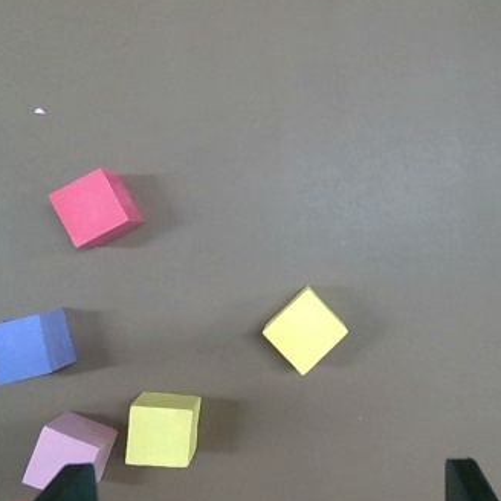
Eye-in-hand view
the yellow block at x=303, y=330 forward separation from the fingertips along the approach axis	42.4 centimeters
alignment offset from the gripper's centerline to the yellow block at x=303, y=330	right: 0.6 centimeters; down: 6.7 centimeters
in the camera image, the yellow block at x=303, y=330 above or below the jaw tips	above
